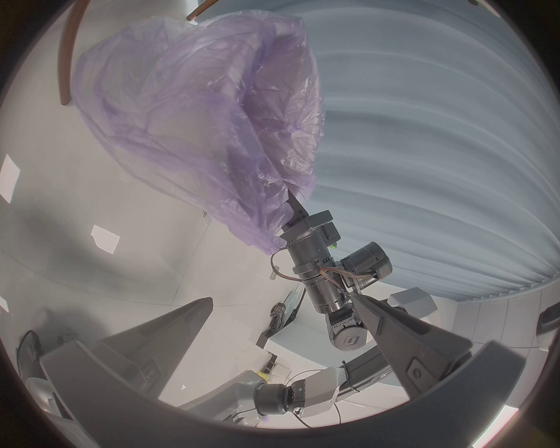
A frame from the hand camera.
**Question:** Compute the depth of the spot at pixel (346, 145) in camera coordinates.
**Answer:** 43.1 centimetres

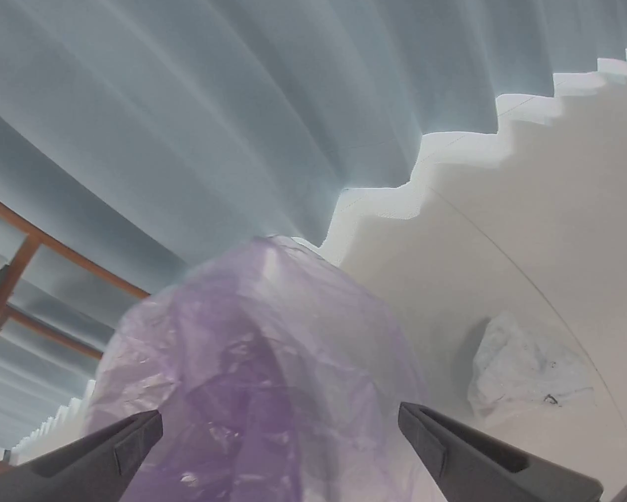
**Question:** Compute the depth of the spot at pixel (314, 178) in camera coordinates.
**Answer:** 42.3 centimetres

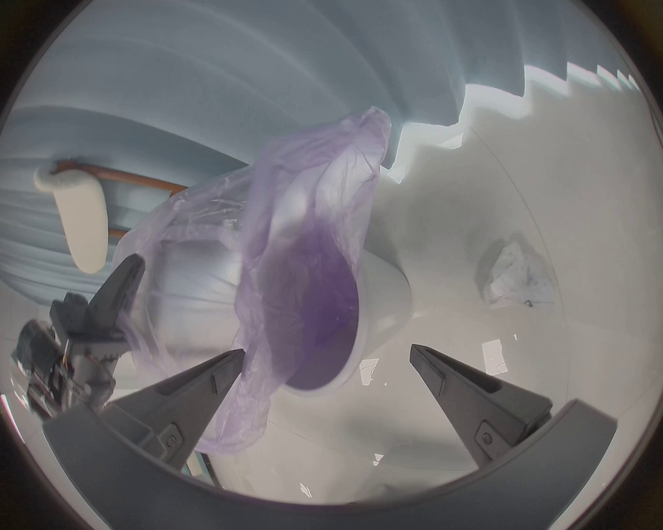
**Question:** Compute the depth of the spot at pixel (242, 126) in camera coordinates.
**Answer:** 26.7 centimetres

